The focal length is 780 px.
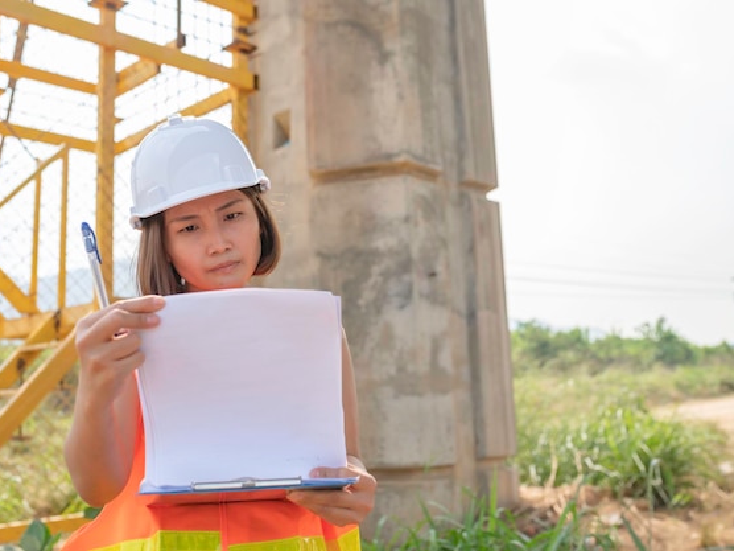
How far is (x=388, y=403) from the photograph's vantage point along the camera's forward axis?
10.5 ft

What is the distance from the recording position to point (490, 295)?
3580mm

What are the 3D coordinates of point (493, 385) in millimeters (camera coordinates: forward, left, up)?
(3488, -568, -493)

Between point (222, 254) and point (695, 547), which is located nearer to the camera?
point (222, 254)

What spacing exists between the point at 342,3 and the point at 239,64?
0.57m

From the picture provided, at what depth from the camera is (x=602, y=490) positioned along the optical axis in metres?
4.22

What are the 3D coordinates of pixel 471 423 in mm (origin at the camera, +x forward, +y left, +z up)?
(3419, -463, -652)

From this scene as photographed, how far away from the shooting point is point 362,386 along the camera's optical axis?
3231 millimetres

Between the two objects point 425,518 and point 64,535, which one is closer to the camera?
point 425,518

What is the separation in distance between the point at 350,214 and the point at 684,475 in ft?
8.41

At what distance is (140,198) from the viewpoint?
4.59 feet

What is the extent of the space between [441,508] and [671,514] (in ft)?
5.28

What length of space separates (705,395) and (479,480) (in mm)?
16294

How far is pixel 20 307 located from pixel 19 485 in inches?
75.6

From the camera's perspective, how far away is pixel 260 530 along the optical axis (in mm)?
1232

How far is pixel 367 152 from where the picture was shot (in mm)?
3270

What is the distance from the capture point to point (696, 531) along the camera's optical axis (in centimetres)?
360

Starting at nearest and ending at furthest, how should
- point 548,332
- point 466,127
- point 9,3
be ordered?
point 9,3
point 466,127
point 548,332

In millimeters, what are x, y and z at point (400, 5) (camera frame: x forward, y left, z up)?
(3375, -147, 1171)

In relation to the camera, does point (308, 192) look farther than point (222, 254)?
Yes

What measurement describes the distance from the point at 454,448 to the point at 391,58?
1683 mm

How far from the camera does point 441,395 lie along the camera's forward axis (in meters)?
3.26

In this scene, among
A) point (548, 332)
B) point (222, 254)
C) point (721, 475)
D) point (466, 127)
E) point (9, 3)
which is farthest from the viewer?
point (548, 332)
